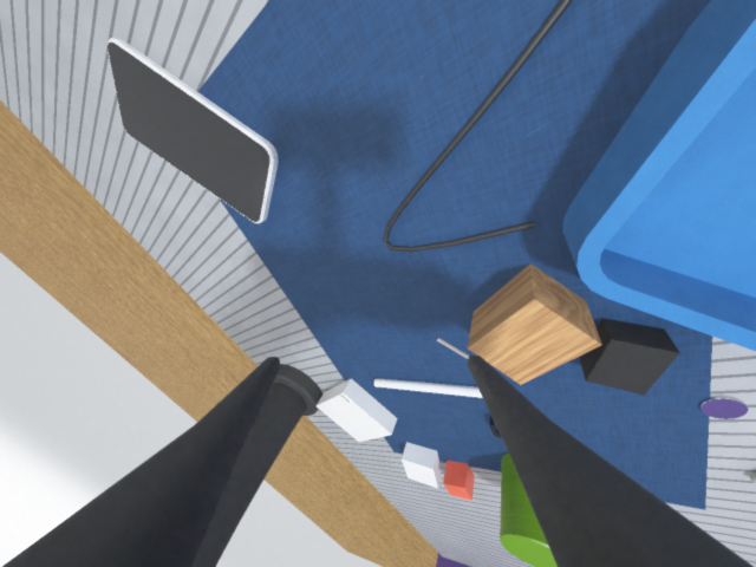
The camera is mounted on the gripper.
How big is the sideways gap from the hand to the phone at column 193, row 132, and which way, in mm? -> 141 left
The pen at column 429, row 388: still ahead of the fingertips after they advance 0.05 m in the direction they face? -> Yes
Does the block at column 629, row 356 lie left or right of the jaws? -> right
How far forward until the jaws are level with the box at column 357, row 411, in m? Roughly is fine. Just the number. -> 0.13
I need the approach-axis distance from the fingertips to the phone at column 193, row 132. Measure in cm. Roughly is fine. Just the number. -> 12
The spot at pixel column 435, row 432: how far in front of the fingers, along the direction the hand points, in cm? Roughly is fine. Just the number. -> 12
